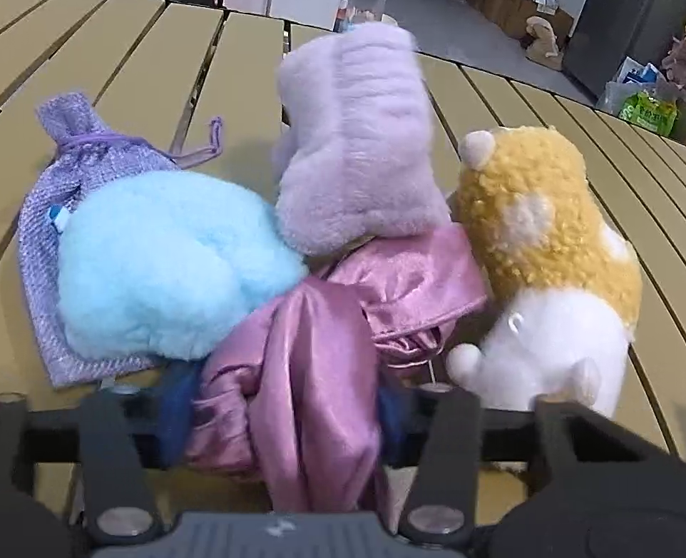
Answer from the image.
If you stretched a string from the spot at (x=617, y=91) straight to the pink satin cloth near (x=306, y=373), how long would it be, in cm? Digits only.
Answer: 247.5
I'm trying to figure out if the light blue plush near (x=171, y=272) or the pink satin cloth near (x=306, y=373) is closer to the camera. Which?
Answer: pink satin cloth
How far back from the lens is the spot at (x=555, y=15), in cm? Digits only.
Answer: 293.1
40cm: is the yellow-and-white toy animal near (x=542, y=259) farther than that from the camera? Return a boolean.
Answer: False
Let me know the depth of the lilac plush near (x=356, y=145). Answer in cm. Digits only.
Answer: 15.9
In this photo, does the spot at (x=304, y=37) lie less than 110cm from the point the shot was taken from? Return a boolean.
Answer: True
